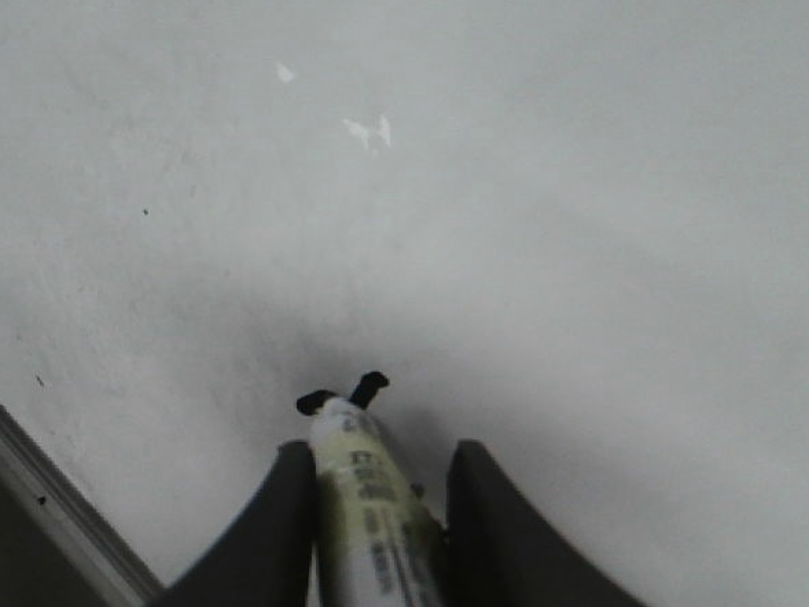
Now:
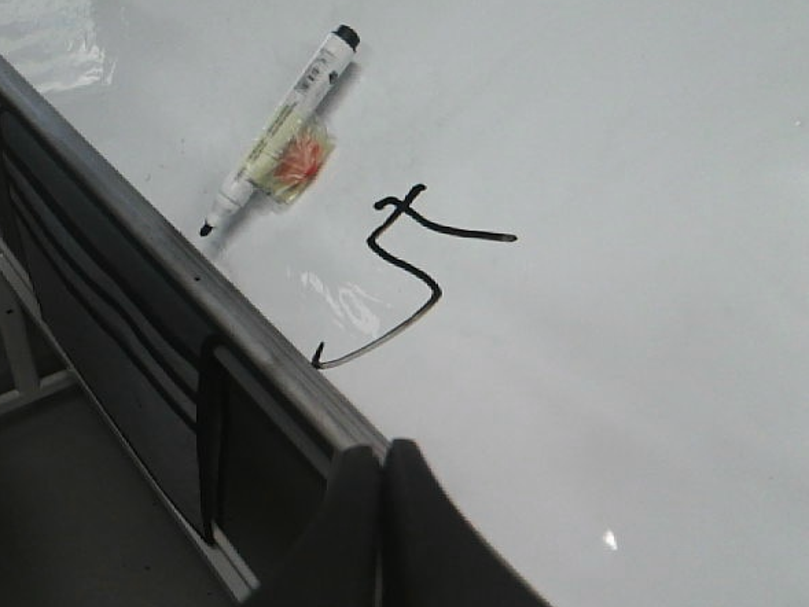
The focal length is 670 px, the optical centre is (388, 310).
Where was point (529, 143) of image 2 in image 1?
[592, 298]
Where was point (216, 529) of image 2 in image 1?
hidden
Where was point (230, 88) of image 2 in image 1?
[1, 133]
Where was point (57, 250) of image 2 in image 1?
out of view
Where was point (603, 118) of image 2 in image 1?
[768, 249]
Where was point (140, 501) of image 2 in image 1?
hidden
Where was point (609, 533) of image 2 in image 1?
out of view
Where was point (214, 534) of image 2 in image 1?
hidden
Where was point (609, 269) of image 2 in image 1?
[802, 605]
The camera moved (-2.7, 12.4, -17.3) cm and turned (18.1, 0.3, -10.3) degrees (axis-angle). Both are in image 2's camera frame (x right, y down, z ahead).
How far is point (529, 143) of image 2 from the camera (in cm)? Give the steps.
Match in image 1: (592, 298)
Lens distortion: small
Corrected for the turn = (592, 298) rotated by (-18.1, -0.3, 10.3) degrees = (578, 554)
Parallax in y = 554 - 143 = 411 px
Pixels from centre = 554 - 310 = 244 px
Depth = (focal length · move down - pixels from centre · move ahead) / parallax = (670 · 12.4 - 244 · (-17.3)) / 411 = (8308 - (-4221.2)) / 411 = 12529.2 / 411 = 30.5 cm
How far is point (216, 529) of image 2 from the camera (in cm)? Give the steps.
Match in image 1: hidden, so can't triangulate
Estimated depth ≈ 67.0 cm
